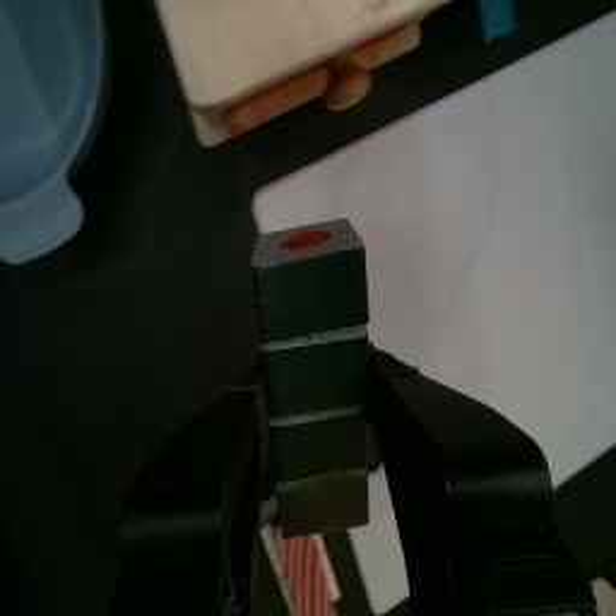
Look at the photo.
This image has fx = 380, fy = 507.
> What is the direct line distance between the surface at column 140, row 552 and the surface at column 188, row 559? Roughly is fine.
1 cm
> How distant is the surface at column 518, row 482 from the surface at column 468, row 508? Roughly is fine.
1 cm
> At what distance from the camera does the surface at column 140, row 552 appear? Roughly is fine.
7 cm
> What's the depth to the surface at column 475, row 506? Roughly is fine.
7 cm
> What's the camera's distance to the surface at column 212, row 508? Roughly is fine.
7 cm
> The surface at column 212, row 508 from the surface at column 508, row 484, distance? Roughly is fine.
6 cm
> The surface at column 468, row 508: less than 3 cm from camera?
No
